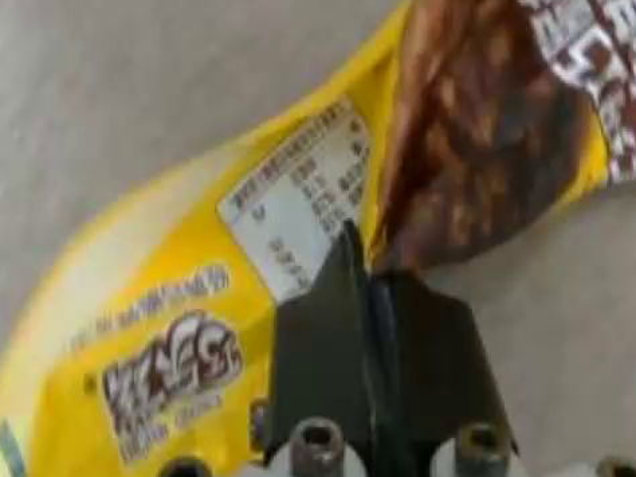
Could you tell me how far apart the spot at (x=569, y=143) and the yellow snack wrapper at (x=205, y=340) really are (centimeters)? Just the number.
7.8
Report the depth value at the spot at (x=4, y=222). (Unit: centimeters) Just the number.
14.4
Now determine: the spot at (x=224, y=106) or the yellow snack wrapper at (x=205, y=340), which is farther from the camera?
spot at (x=224, y=106)
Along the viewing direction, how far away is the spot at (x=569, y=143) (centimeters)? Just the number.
13.2
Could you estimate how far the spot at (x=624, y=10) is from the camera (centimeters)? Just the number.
13.5
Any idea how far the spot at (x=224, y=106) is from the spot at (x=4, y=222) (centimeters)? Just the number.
5.2
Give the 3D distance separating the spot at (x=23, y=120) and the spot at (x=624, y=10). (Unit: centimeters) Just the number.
13.2
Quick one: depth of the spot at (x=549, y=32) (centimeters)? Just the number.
13.2
